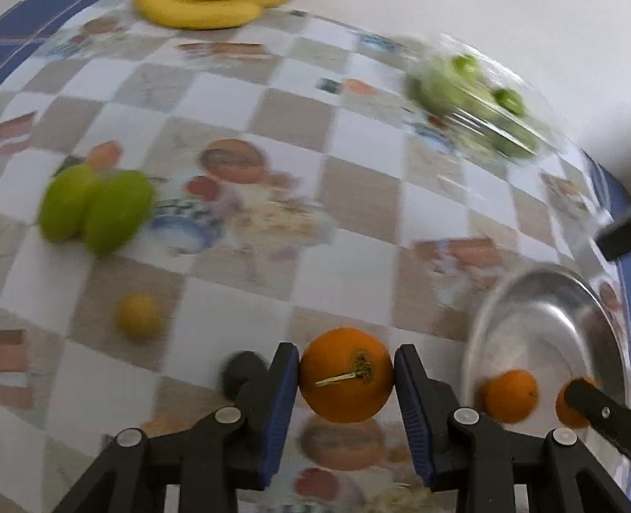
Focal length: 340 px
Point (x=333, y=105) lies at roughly 29 centimeters from the camera.
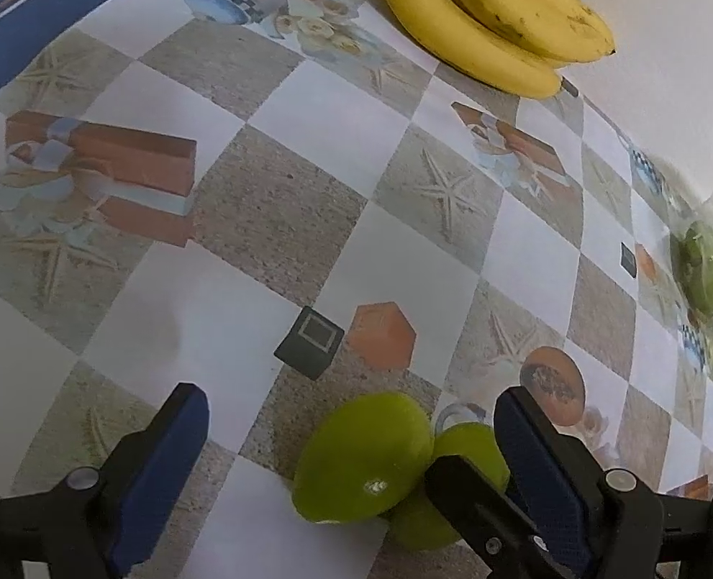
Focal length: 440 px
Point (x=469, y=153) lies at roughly 24 centimeters from the camera.
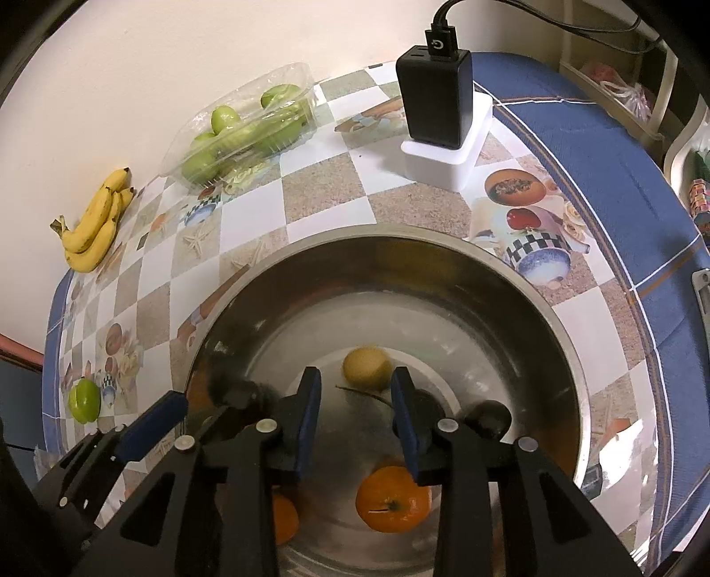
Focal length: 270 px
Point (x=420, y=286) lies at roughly 15 centimeters from the camera.
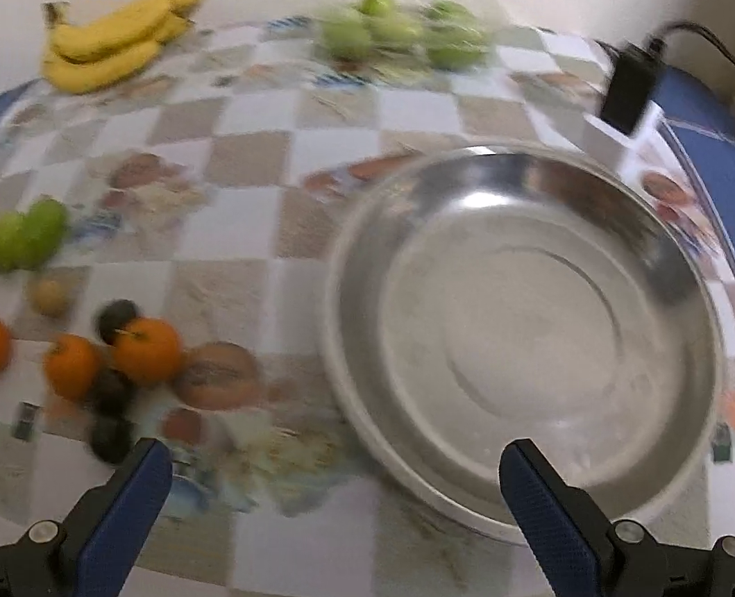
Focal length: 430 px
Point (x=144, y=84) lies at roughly 38 centimeters from the camera.
